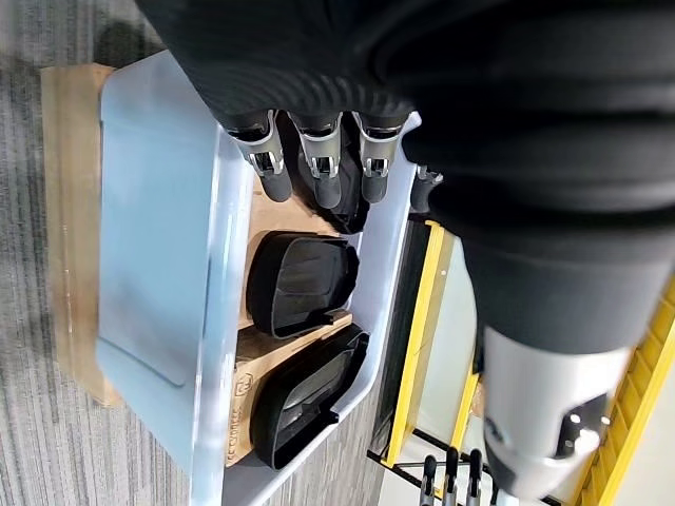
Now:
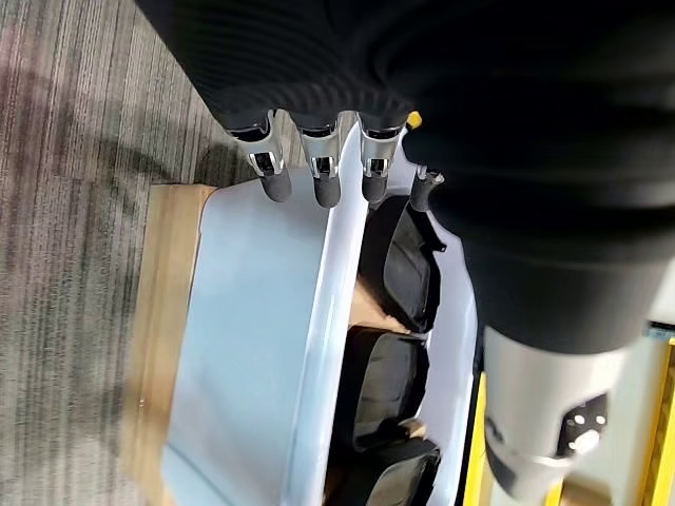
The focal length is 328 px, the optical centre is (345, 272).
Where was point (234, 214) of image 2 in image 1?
[137, 101]
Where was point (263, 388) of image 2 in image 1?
[181, 276]
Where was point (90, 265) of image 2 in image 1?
out of view
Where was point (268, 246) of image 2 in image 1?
[174, 134]
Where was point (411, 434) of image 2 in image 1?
[335, 321]
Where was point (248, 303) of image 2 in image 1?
[160, 197]
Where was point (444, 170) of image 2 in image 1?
on the gripper
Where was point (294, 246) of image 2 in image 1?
[199, 132]
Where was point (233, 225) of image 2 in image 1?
[137, 113]
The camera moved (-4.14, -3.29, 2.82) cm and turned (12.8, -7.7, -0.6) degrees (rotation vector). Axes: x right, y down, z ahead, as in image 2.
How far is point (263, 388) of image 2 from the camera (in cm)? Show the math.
Same point in image 1: (181, 276)
Lens distortion: small
Without the rotation = (181, 276) rotated by (-12.8, 7.7, 0.6) degrees = (229, 347)
Shift in y = 347 - 388 = -41 px
Pixels from centre = 347 - 272 = 75 px
Depth = (focal length * move down - pixels from centre * move ahead) / shift = (328 * (-3.29) - 75 * 2.82) / (-41) = (-1079.12 - 211.5) / (-41) = -1290.62 / (-41) = 31.5 cm
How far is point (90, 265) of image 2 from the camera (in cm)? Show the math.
Same point in image 1: out of view, so can't triangulate
Depth by eye: about 43.3 cm
